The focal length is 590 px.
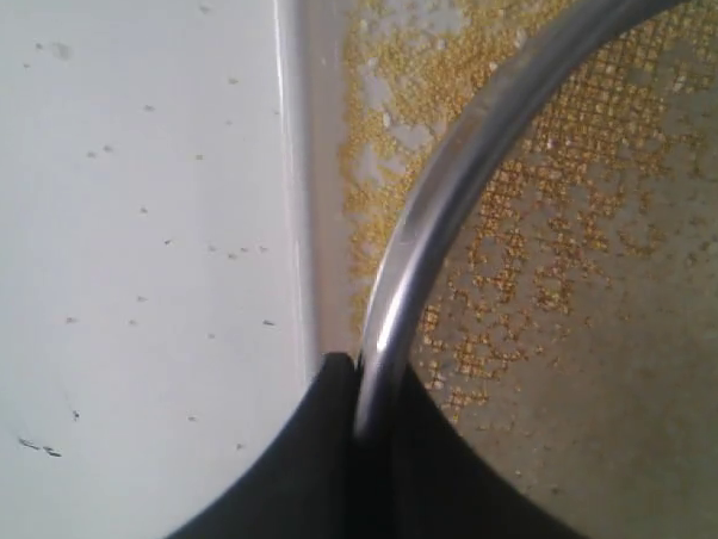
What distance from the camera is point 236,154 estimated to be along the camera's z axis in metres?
0.179

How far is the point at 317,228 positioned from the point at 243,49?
5.8 centimetres

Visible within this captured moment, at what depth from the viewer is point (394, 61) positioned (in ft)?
0.573

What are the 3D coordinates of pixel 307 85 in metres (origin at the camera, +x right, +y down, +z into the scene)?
(-0.015, -0.054, 0.171)

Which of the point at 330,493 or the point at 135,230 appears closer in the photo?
the point at 330,493

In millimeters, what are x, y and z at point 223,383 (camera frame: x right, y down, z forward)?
(-45, 38, 200)

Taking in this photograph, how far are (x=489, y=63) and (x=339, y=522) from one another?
150 mm

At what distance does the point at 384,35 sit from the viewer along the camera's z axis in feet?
0.564

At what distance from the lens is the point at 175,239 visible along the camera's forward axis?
0.183 metres

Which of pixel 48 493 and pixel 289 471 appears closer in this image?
pixel 289 471

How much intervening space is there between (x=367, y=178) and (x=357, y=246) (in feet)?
0.074

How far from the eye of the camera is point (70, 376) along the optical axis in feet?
0.625

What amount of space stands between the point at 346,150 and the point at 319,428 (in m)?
0.111

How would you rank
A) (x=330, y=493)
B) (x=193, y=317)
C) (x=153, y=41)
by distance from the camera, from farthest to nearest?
(x=193, y=317)
(x=153, y=41)
(x=330, y=493)

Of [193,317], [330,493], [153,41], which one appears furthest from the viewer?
[193,317]

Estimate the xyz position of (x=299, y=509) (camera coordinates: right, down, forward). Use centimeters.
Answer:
(-0.7, 2.7, 6.8)

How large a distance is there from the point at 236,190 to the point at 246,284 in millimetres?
31

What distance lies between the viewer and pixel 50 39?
6.38 inches

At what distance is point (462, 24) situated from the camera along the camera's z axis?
0.174 m

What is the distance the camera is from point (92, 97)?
0.168 m

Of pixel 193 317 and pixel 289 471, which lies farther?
pixel 193 317

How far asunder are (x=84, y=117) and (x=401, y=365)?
130 millimetres

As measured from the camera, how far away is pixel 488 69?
7.03 inches
